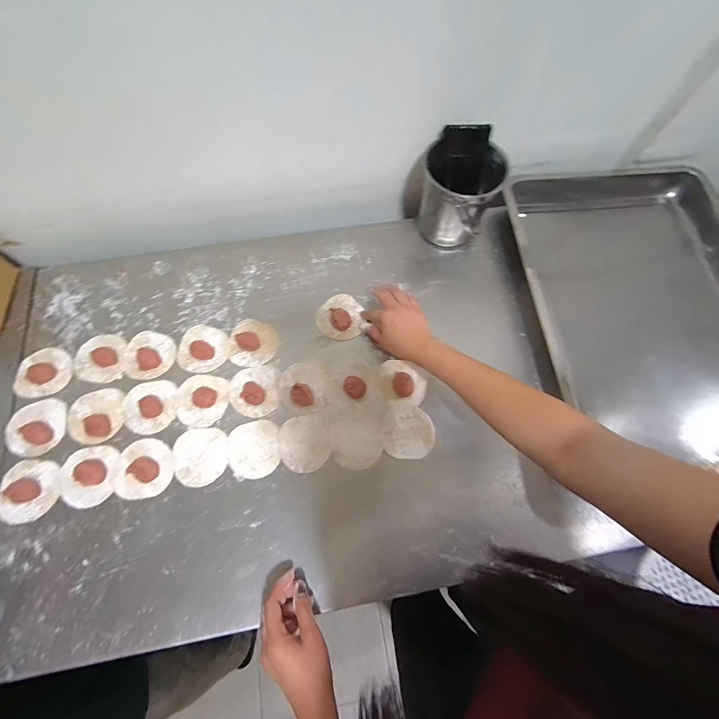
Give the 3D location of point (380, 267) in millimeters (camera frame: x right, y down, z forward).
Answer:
(39, -168, 631)

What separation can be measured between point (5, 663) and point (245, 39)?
3.405 ft

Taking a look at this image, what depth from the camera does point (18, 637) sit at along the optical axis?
43.0 centimetres

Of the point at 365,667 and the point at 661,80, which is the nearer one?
the point at 661,80

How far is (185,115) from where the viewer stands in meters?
0.712

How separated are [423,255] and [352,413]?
0.325 meters

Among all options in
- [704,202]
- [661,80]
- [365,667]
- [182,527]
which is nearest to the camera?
[182,527]

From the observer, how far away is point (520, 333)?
0.590 meters

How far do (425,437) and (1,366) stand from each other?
2.245 ft

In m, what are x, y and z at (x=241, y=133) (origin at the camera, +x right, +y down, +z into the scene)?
(-0.253, -0.486, 0.743)

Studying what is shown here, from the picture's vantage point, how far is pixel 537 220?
0.741 metres

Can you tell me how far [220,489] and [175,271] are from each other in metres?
0.385

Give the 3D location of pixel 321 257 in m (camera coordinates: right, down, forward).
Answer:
(-0.071, -0.186, 0.634)

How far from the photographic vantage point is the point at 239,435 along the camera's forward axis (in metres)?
0.524

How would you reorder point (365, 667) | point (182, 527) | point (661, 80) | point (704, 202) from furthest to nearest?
1. point (365, 667)
2. point (704, 202)
3. point (661, 80)
4. point (182, 527)

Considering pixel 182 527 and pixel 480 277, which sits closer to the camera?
pixel 182 527

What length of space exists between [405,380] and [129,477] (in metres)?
0.424

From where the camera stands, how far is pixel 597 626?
0.969ft

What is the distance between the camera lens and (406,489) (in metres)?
0.500

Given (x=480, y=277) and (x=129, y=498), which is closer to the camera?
(x=129, y=498)

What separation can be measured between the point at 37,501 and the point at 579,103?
1.093 metres

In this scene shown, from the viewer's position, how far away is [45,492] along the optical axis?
486 millimetres

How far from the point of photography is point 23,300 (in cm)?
59.3
